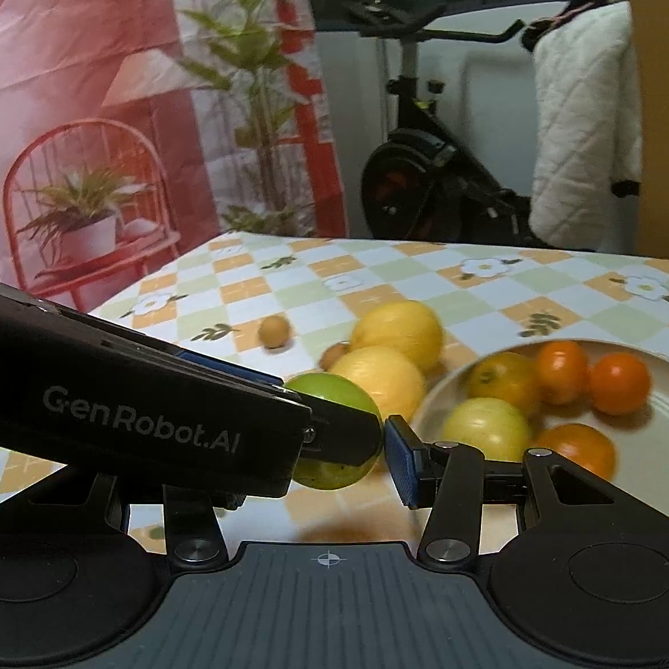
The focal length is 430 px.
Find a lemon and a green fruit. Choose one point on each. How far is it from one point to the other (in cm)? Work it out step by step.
Lemon: at (407, 326), depth ≈ 26.7 cm
Green fruit: at (315, 474), depth ≈ 13.3 cm
Difference in the image plane ≈ 7.3 cm
Depth difference = 26.7 - 13.3 = 13.4 cm
Straight-line distance = sqrt(difference in the image plane^2 + depth difference^2) = sqrt(7.3^2 + 13.4^2) = 15.3 cm
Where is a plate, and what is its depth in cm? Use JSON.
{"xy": [662, 440], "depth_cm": 18.1}
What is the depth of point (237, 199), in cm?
106.7
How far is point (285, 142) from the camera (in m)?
1.080
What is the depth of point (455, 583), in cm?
4.9
